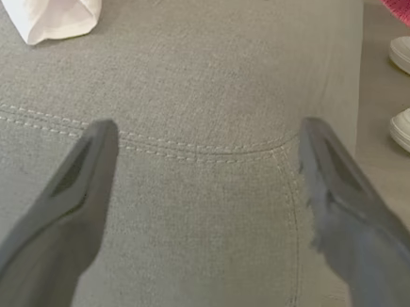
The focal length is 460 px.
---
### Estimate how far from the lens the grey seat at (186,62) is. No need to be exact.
0.33 metres

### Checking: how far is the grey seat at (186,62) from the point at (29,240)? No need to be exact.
0.26 metres

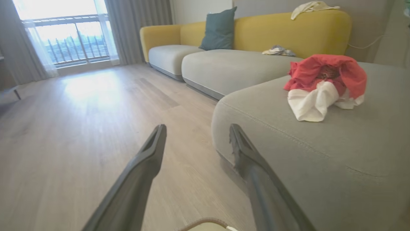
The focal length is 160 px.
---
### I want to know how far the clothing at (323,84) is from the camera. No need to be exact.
0.42 metres

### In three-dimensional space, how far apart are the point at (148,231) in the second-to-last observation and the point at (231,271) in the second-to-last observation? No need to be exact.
0.06 metres

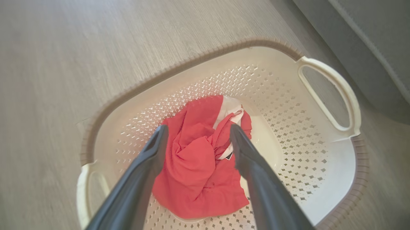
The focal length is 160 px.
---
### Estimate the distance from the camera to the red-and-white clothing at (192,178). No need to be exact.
0.25 metres

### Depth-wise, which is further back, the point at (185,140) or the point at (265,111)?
the point at (265,111)

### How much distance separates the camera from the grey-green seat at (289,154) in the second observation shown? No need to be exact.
0.40 metres

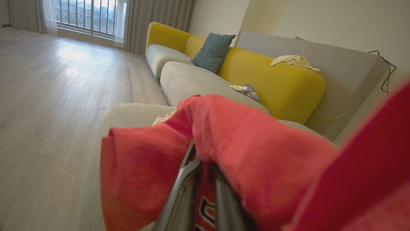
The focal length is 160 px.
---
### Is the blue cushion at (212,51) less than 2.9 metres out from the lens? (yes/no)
yes

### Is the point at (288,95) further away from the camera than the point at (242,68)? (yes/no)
no

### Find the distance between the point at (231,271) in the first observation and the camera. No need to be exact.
0.33 metres

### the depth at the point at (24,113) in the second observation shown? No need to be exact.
1.43 metres

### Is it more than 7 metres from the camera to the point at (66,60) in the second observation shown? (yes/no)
no

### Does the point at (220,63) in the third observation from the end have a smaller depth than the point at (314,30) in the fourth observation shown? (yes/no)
yes

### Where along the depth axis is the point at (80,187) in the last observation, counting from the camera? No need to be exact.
0.60 metres

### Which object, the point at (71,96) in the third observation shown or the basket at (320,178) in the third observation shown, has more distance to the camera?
the point at (71,96) in the third observation shown

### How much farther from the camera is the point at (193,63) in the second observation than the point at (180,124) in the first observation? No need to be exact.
1.23 metres

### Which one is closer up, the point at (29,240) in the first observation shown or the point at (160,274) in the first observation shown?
the point at (29,240) in the first observation shown

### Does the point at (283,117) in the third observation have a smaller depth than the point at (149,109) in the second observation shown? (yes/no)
yes

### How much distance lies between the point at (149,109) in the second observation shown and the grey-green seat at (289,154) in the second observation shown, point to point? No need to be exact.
1.20 metres

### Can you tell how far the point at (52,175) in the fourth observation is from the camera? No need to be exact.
0.61 metres

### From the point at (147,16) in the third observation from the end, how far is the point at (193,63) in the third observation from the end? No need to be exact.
2.51 metres

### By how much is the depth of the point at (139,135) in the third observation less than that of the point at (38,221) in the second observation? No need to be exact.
0.33 metres

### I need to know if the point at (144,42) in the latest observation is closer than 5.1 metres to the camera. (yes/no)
yes

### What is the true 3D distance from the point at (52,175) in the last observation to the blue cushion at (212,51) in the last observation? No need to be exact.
1.63 metres

